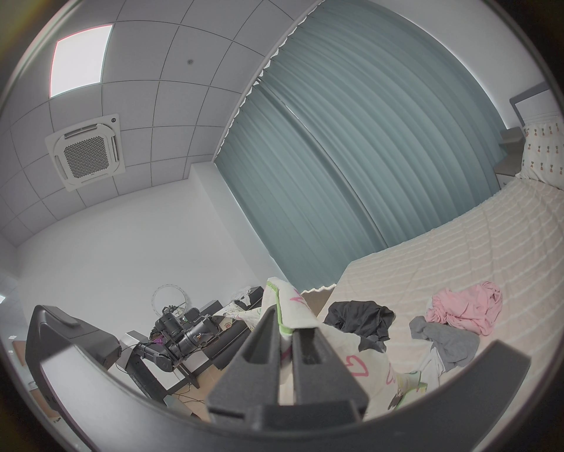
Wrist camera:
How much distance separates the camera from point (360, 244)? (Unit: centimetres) Around 155.4cm.
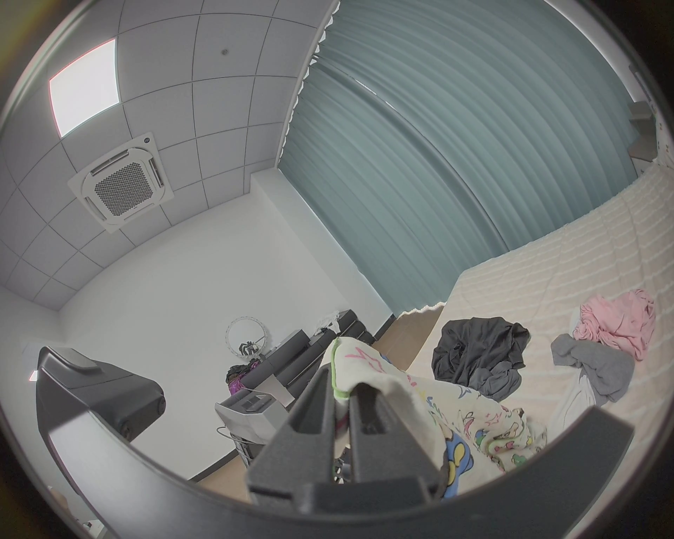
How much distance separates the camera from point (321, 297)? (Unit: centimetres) Around 248.5cm.
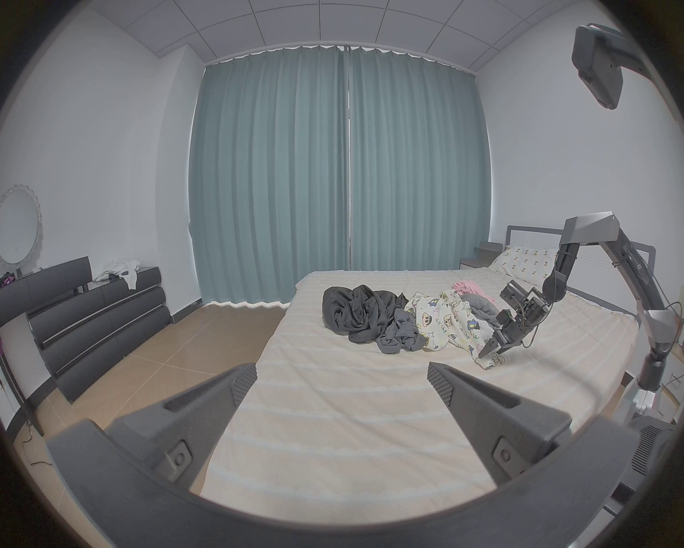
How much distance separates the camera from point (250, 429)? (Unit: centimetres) Around 25.8cm.
